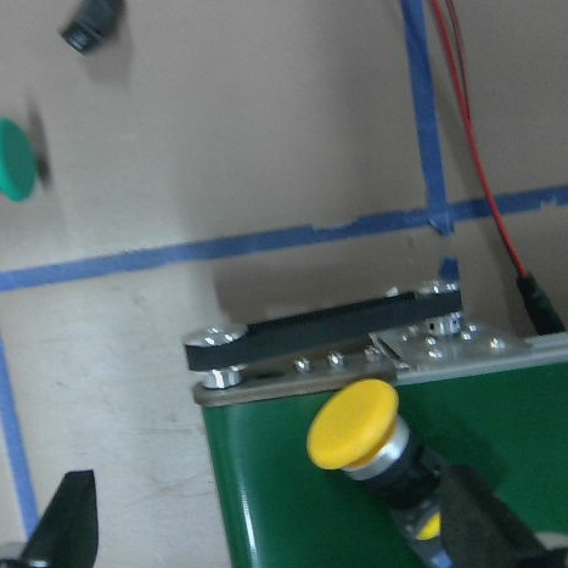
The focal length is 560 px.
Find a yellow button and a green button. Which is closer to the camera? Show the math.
Yellow button: pixel (353, 425), depth ~ 20.8 cm
Green button: pixel (6, 151), depth ~ 25.4 cm
Compare the depths: 20.8 < 25.4
Closer to the camera: yellow button
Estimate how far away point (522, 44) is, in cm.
26.9
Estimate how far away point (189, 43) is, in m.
0.276
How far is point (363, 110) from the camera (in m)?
0.276
